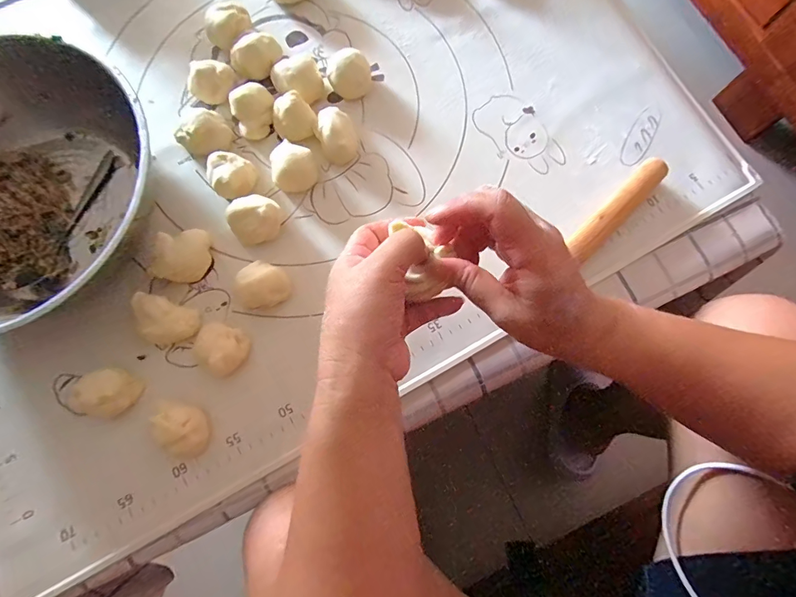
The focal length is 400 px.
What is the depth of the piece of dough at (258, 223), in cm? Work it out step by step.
Opposite edges: (226, 217), (285, 217)
Physical size ≈ 5.5 cm
Size in the image = 285 - 226 = 59 px
Depth = focal length × physical size / size in the image = 400 × 5.5 / 59 = 37.3 cm
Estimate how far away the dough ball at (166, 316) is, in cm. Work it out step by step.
Opposite edges: (131, 300), (200, 328)
Physical size ≈ 6.6 cm
Size in the image = √((200 - 131)² + (328 - 300)²) = 74 px
Depth = focal length × physical size / size in the image = 400 × 6.6 / 74 = 35.7 cm
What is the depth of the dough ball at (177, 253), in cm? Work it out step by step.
Opposite edges: (151, 258), (212, 258)
Physical size ≈ 5.6 cm
Size in the image = 212 - 151 = 61 px
Depth = focal length × physical size / size in the image = 400 × 5.6 / 61 = 36.7 cm
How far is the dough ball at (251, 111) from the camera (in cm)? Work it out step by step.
Opposite edges: (251, 81), (251, 140)
Physical size ≈ 5.9 cm
Size in the image = 140 - 81 = 59 px
Depth = focal length × physical size / size in the image = 400 × 5.9 / 59 = 40.0 cm
